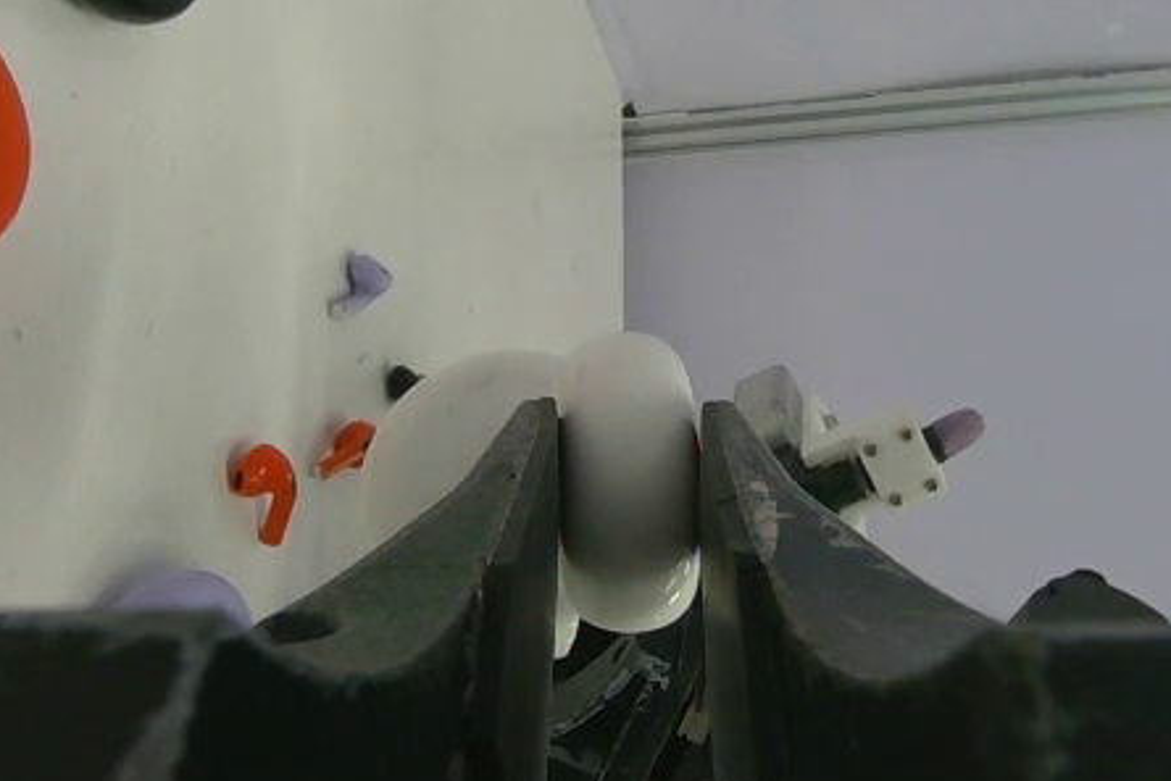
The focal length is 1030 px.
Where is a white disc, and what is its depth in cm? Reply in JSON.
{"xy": [624, 395], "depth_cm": 14.0}
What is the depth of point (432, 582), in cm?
8.4
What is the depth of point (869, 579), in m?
0.084
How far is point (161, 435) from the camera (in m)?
0.255
